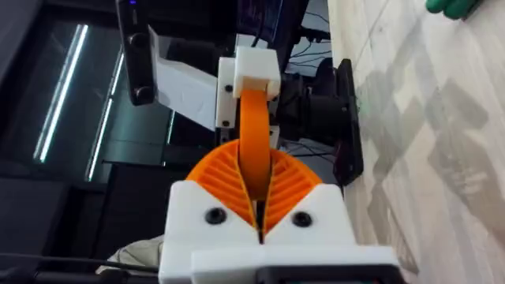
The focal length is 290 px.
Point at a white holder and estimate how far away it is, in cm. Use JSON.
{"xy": [254, 70], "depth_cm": 21.1}
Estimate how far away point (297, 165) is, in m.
0.155
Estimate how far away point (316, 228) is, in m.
0.117
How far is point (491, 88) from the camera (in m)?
0.203
